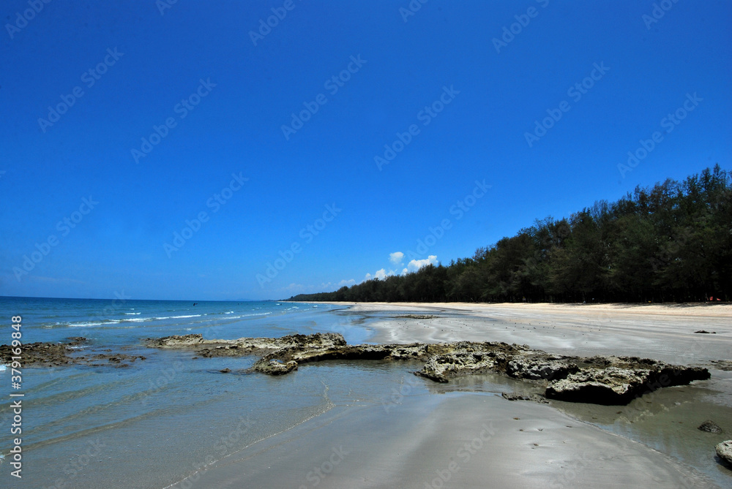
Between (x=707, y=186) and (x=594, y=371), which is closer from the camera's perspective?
(x=594, y=371)

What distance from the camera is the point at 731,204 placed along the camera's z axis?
94.3 ft

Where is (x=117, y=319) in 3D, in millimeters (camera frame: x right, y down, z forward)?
(-27683, 8399, 38219)

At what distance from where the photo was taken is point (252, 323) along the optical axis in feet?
104

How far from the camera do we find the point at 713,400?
618 centimetres

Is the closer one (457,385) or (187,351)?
(457,385)

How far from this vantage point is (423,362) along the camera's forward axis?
35.9 ft

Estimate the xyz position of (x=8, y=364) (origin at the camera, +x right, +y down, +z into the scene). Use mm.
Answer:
(-11774, 3953, 11297)

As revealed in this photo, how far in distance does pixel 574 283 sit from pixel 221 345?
46540 mm

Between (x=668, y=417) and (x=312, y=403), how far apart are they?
20.0ft

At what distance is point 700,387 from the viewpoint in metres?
6.95

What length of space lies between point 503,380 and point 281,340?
911cm

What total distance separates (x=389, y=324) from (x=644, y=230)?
30138 mm

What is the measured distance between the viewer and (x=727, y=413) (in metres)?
5.53

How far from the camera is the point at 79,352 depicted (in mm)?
14516

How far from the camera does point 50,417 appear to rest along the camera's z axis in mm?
6398

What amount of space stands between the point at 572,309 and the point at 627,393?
35.3 m

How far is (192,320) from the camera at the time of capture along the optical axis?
38.6 metres

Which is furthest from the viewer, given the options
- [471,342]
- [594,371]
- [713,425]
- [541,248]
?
[541,248]

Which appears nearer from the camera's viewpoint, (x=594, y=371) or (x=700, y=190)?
(x=594, y=371)

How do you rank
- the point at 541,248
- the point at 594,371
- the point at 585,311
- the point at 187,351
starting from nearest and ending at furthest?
the point at 594,371, the point at 187,351, the point at 585,311, the point at 541,248

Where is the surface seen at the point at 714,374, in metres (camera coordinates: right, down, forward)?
(8.03, 3.01, 7.92)

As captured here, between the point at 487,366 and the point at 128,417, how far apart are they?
837 centimetres
